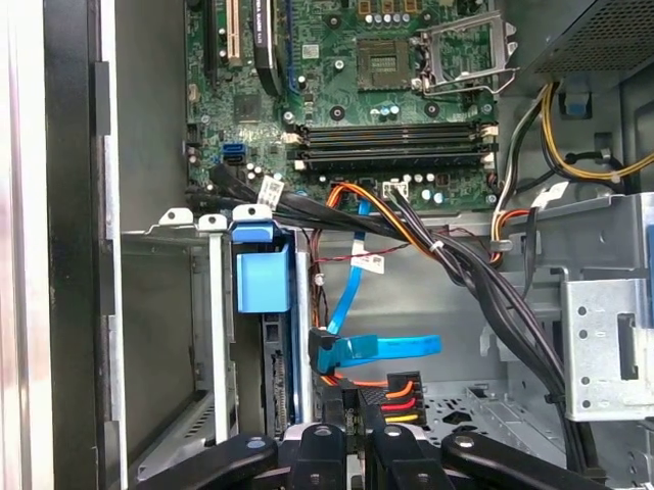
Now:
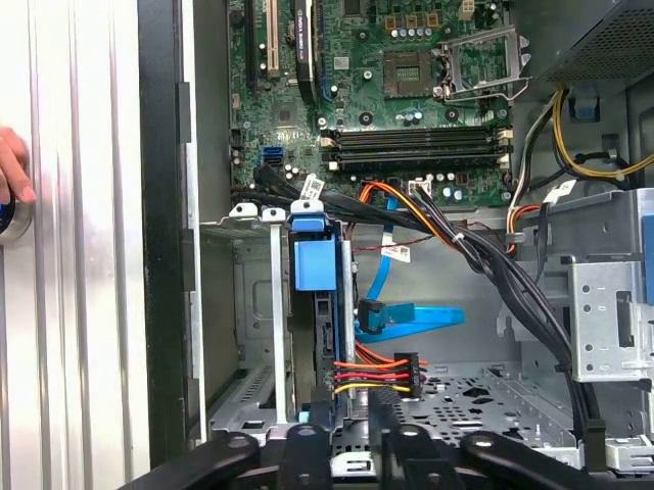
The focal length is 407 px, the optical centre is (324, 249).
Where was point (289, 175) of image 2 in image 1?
[251, 175]
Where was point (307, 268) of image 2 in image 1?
[251, 286]
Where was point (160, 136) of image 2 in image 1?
[70, 126]
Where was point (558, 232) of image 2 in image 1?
[548, 240]
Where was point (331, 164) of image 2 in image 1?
[297, 163]
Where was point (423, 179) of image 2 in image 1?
[400, 180]
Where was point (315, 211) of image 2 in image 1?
[262, 218]
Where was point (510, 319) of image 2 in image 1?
[495, 337]
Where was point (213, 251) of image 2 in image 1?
[159, 261]
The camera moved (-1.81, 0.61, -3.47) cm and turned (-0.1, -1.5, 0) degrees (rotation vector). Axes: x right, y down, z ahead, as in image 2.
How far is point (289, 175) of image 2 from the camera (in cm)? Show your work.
Match in image 1: (251, 175)
Lens distortion: small
Without the rotation = (251, 175) rotated by (0.1, 1.5, 0) degrees = (262, 175)
Shift in x = 262 − 289 = -27 px
Pixels from centre = 262 − 324 = -62 px
Depth = (focal length × move right − pixels from centre × move ahead) ÷ shift = (407 × (-1.81) − (-62) × (-3.47)) ÷ (-27) = (-736.67 − 215.14) ÷ (-27) = -951.81 ÷ (-27) = 35.3 cm
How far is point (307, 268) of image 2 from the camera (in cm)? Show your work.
Match in image 1: (251, 286)
Lens distortion: small
Without the rotation = (251, 286) rotated by (0.1, 1.5, 0) degrees = (262, 285)
Shift in x = 262 − 307 = -45 px
Pixels from centre = 262 − 324 = -62 px
Depth = (focal length × move right − pixels from centre × move ahead) ÷ shift = (407 × (-1.81) − (-62) × (-3.47)) ÷ (-45) = (-736.67 − 215.14) ÷ (-45) = -951.81 ÷ (-45) = 21.2 cm
